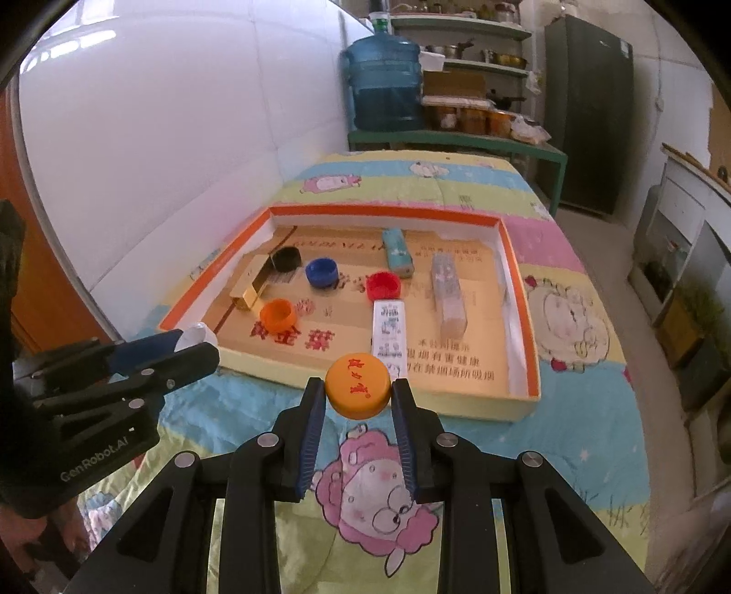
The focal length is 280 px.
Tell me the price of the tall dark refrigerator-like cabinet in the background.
Can't tell from the photo.
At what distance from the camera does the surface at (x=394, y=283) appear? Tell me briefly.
24.0 cm from the camera.
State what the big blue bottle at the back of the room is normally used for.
It is normally used for storing and dispensing drinking water.
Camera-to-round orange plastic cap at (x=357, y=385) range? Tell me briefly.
11.7 cm from the camera.
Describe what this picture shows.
A black gripper holds a round orange object above a table with a colorful cartoon-sheep tablecloth and a shallow box containing colored caps and other small items, with kitchen shelves in the background.
